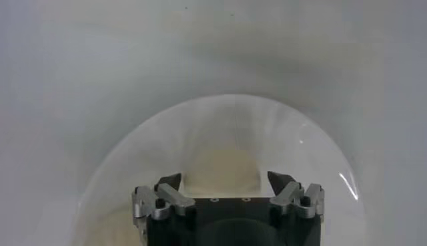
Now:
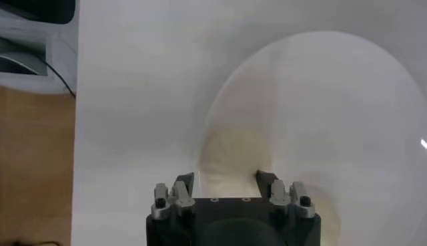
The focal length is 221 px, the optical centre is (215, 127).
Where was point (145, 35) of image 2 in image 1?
[23, 97]
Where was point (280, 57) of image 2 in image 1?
[188, 124]
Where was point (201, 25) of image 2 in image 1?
[95, 85]
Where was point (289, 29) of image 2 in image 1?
[204, 88]
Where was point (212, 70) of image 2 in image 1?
[109, 137]
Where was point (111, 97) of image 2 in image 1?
out of view
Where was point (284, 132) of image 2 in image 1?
hidden
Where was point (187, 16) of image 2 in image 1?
[78, 74]
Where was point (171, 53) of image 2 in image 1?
[57, 118]
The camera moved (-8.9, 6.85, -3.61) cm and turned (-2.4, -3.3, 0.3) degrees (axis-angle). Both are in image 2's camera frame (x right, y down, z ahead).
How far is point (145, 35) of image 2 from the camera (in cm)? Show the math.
In image 1: (23, 97)
Lens distortion: small
With the camera's turn undone = (23, 97) rotated by (2.4, 3.3, -0.3) degrees = (43, 90)
Parallax in x = 43 - 145 = -102 px
Pixels from centre = 43 - 215 = -172 px
Depth = (focal length × move right - pixels from centre × move ahead) / parallax = (221 × (-8.9) - (-172) × (-3.61)) / (-102) = (-1966.9 - 620.92) / (-102) = -2587.82 / (-102) = 25.4 cm
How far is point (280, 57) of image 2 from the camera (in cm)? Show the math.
In image 1: (188, 124)
Lens distortion: small
With the camera's turn undone = (188, 124) rotated by (2.4, 3.3, -0.3) degrees = (201, 115)
Parallax in x = 201 - 280 = -79 px
Pixels from centre = 201 - 215 = -14 px
Depth = (focal length × move right - pixels from centre × move ahead) / parallax = (221 × (-8.9) - (-14) × (-3.61)) / (-79) = (-1966.9 - 50.54) / (-79) = -2017.44 / (-79) = 25.5 cm
